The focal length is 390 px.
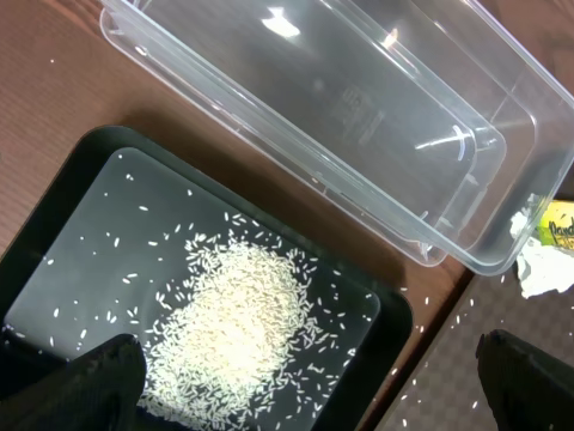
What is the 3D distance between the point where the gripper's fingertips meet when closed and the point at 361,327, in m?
0.248

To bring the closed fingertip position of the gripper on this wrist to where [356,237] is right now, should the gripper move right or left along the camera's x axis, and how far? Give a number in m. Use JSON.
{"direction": "right", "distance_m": 0.055}

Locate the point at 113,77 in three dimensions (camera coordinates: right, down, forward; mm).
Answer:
(-124, -99, 284)

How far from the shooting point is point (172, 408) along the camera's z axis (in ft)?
0.988

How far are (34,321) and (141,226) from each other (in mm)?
98

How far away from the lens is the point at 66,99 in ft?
0.915

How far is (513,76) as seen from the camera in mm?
251

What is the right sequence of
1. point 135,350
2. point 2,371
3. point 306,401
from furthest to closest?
point 306,401 > point 2,371 > point 135,350

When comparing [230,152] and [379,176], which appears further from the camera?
[379,176]

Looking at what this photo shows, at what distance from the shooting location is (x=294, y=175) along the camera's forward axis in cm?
31.1

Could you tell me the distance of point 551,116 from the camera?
0.835 ft

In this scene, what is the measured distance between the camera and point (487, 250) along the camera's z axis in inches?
9.77

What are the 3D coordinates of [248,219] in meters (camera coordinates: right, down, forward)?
(-0.030, 0.003, 0.304)

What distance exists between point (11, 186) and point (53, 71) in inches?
3.33

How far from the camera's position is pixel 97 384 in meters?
0.081

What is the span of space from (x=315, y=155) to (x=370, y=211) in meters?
0.090

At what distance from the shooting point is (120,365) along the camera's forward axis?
90 millimetres

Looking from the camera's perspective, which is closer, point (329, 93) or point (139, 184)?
point (139, 184)

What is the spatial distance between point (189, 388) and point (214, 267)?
0.314 feet

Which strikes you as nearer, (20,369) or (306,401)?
(20,369)

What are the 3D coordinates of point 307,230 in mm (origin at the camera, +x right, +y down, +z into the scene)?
(17, 12, 316)

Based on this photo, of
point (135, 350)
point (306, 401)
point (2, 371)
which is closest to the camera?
point (135, 350)

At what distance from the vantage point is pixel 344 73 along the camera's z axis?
1.029 ft

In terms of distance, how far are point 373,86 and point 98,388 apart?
0.976ft

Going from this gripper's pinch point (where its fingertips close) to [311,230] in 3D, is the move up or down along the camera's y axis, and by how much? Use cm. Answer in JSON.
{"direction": "up", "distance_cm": 2.2}

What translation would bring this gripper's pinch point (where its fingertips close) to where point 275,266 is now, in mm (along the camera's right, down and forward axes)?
(-13, 6, 215)

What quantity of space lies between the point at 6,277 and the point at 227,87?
19.4 centimetres
